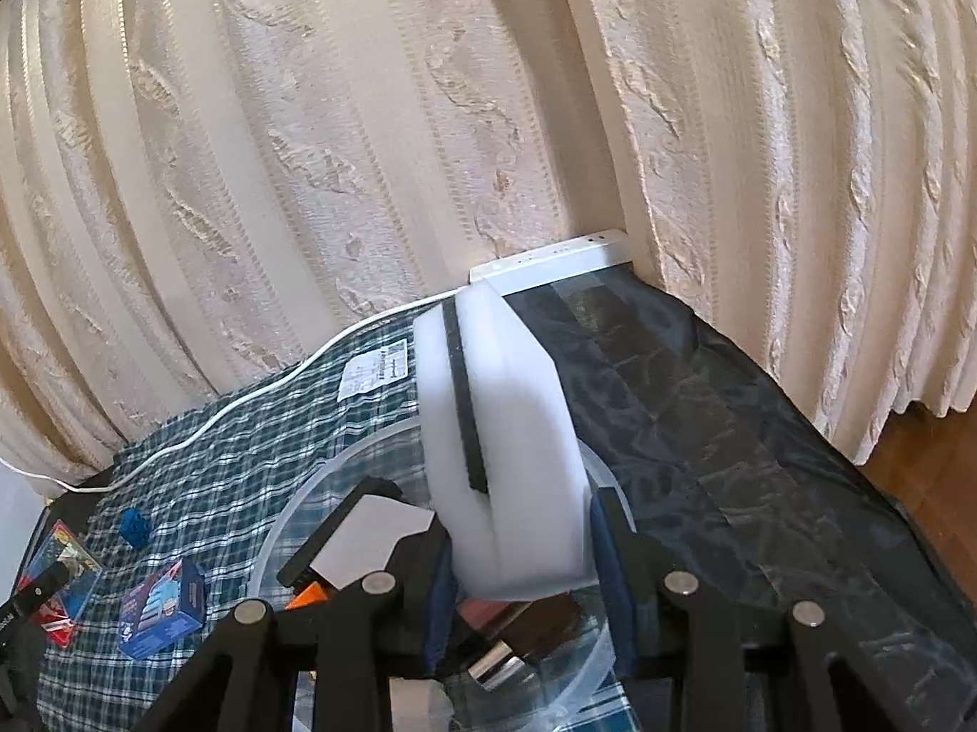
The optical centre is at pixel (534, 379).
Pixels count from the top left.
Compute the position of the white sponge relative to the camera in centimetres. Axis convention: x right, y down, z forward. (-0.1, 3.6, 9.7)
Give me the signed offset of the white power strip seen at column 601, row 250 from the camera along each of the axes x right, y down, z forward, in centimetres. (8.2, -15.4, 46.9)
